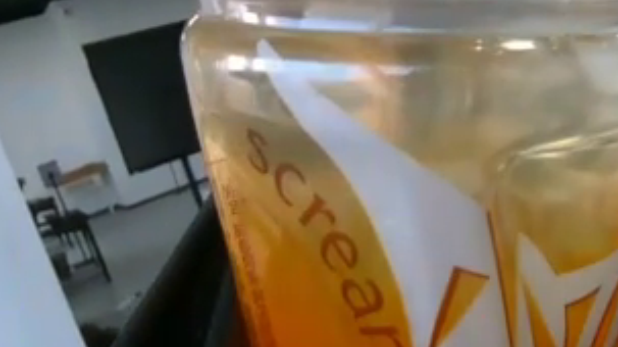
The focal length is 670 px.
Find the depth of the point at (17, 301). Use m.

3.47

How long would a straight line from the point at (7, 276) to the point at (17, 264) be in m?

0.07

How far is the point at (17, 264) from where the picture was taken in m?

3.48

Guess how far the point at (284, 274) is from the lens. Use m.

0.08

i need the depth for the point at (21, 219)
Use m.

3.45

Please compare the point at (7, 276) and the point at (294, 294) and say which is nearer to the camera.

point at (294, 294)

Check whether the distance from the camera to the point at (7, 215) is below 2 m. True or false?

False.

